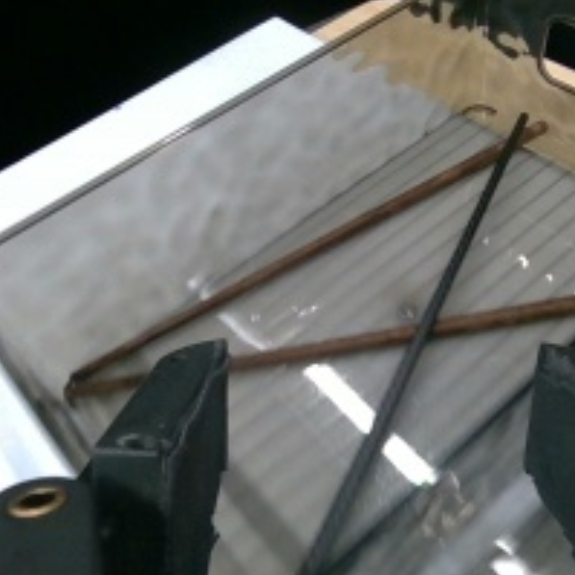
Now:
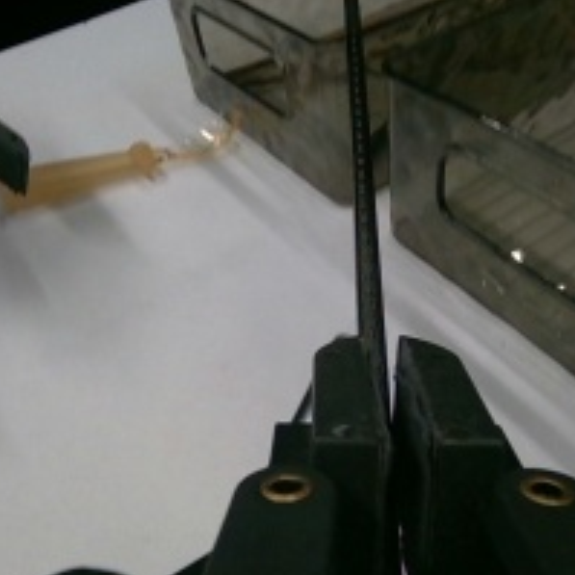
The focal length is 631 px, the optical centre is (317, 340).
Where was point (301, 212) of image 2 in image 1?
out of view
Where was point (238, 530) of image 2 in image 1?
on the gripper
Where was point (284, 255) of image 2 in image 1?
out of view
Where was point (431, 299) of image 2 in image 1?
out of view
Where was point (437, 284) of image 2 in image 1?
out of view
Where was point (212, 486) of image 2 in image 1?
out of view
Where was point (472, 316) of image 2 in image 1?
out of view
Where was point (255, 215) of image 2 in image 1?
out of view
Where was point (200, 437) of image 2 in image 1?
out of view
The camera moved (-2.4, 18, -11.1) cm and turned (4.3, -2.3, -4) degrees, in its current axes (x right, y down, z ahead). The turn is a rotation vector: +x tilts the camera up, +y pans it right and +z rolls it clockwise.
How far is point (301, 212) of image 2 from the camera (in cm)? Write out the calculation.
In image 1: out of view, so can't triangulate
Depth by eye ≈ 29.3 cm
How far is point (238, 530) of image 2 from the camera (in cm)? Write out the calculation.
In image 1: it moves with the camera, so can't triangulate
Depth by eye ≈ 6.1 cm
